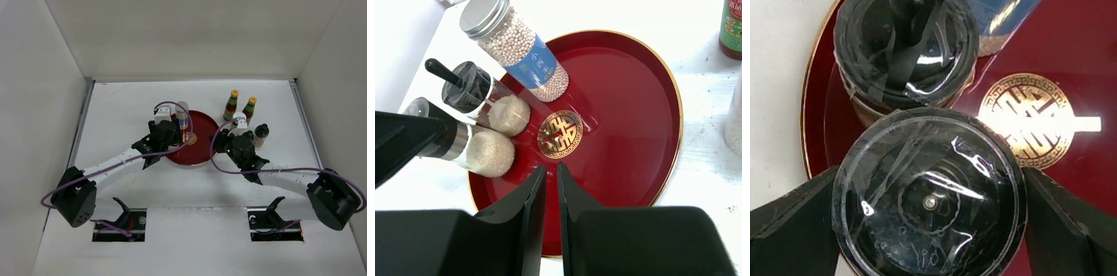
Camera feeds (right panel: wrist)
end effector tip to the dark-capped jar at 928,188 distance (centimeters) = 1.9
